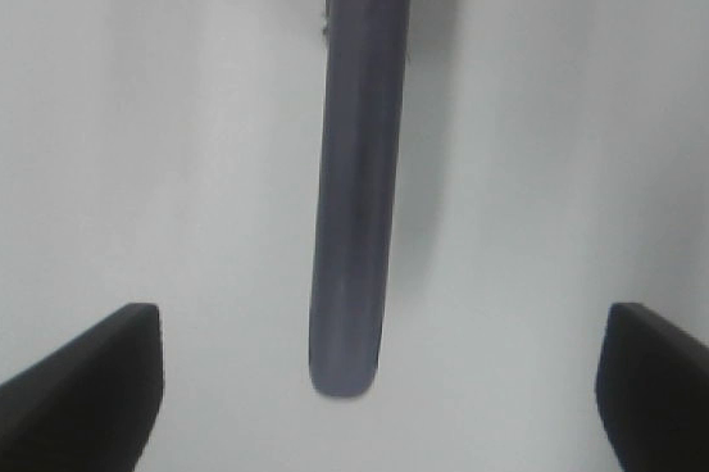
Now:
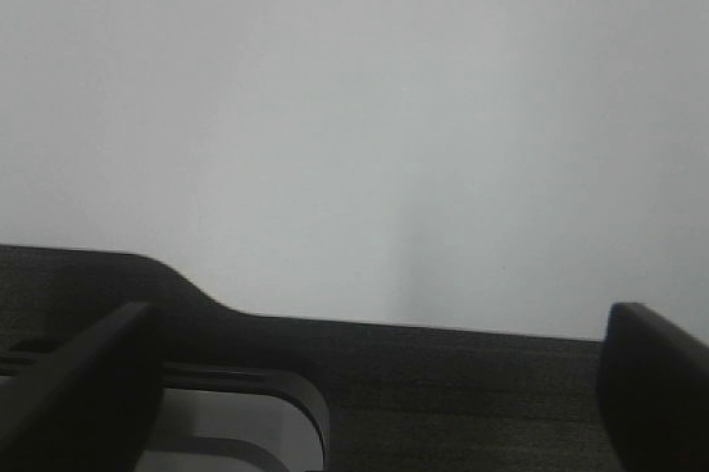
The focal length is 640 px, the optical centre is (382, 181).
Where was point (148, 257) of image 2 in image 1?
out of view
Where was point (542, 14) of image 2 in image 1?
[526, 463]
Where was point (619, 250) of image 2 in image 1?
out of view
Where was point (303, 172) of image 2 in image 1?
out of view
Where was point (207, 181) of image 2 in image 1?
out of view
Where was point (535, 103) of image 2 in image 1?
out of view
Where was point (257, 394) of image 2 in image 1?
out of view
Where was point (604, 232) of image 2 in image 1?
out of view
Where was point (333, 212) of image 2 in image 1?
out of view
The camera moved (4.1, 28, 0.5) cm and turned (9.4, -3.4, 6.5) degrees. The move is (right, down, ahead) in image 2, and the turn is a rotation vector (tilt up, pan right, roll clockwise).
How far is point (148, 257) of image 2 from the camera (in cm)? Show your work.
Same point in image 1: out of view, so can't triangulate
Estimated depth ~ 30.3 cm
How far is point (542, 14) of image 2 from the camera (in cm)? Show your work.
Same point in image 1: (526, 463)
Lens distortion: small
Corrected for the turn = (526, 463) rotated by (-9.4, 3.4, -6.5) degrees = (623, 583)
Shift in y = 583 - 14 = 569 px
Pixels from centre = 583 - 181 = 402 px
Depth = (focal length * move down - pixels from centre * move ahead) / shift = (640 * 28 - 402 * 0.5) / 569 = (17920 - 201) / 569 = 17719 / 569 = 31.1 cm
